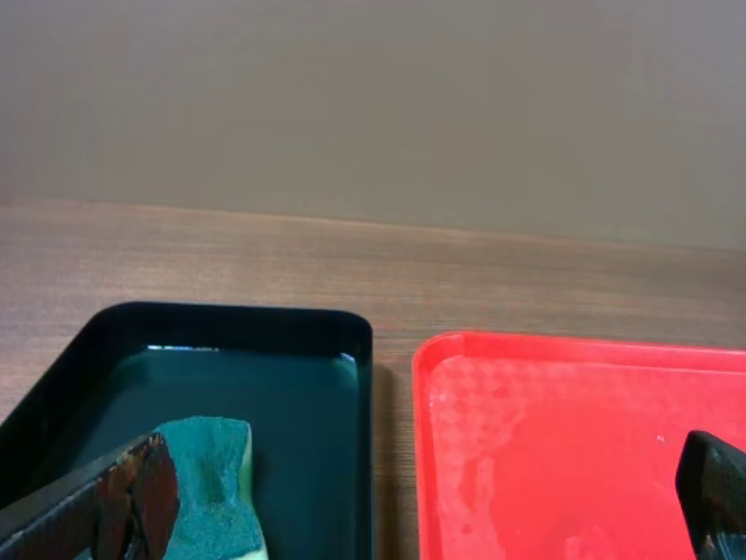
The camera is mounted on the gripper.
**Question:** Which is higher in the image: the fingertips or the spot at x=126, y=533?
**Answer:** the fingertips

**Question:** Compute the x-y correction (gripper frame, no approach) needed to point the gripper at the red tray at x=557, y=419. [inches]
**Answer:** right by 3.5, then down by 6.6

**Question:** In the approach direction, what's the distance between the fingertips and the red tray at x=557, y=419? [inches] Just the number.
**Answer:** 8.0

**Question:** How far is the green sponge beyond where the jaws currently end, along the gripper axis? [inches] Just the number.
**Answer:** 3.1

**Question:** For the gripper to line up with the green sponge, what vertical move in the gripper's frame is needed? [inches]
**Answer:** down by 4.9

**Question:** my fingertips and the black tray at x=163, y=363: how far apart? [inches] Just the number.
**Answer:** 12.4

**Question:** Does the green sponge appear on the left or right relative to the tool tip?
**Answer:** left

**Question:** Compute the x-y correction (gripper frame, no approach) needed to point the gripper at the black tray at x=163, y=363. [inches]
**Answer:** left by 7.2, then down by 5.2

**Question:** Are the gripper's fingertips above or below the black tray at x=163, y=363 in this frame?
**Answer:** below

